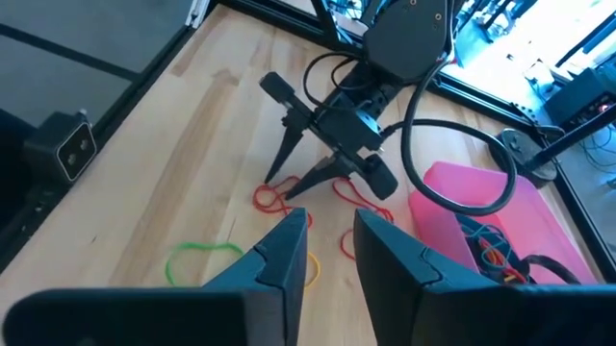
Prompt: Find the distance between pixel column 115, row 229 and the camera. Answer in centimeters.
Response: 28.0

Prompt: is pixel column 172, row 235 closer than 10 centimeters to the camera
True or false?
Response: false

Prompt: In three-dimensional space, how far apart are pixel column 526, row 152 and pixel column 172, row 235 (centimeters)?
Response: 62.5

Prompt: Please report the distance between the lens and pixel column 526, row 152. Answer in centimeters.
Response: 58.9

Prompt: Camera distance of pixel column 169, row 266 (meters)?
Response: 0.277

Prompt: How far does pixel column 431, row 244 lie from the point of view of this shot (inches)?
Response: 15.1

